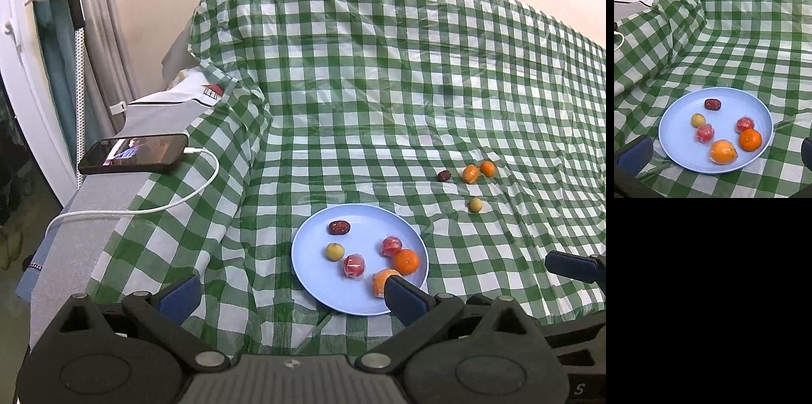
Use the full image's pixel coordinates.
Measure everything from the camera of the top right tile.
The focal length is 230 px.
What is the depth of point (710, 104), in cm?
43.6
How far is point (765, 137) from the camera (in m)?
0.368
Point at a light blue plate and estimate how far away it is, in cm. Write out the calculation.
Position in the image: (680, 154)
Opposite edges: (659, 141), (771, 119)
Apparent size = sqrt((771 - 659)**2 + (141 - 119)**2) = 114 px
Real size ~ 19.4 cm
Distance = focal length * real size / apparent size = 230 * 19.4 / 114 = 39.1 cm
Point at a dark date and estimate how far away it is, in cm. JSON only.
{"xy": [713, 104], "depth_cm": 43.6}
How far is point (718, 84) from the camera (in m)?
0.505
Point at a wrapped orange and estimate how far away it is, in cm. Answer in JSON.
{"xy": [723, 152], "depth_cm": 33.2}
